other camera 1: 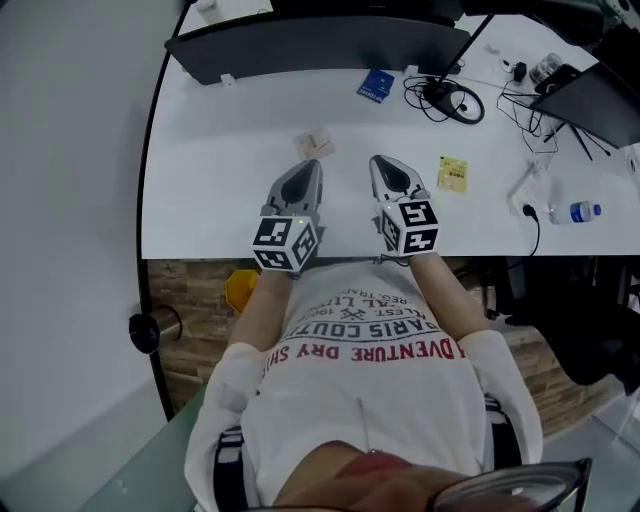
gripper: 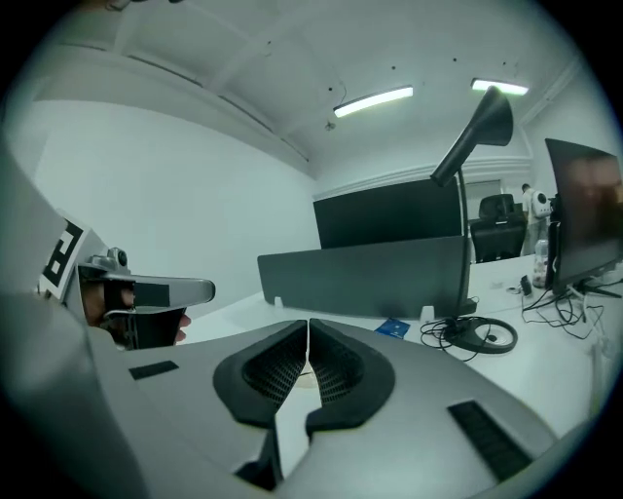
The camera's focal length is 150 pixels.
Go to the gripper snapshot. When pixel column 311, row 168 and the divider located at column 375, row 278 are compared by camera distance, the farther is pixel column 311, row 168.
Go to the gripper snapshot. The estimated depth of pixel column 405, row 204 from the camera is 49 centimeters.
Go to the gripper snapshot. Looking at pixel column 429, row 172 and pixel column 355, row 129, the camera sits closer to pixel column 429, row 172.
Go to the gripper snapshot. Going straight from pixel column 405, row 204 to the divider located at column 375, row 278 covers 31 centimeters.
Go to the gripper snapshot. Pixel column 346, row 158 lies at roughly 306 centimeters from the camera.
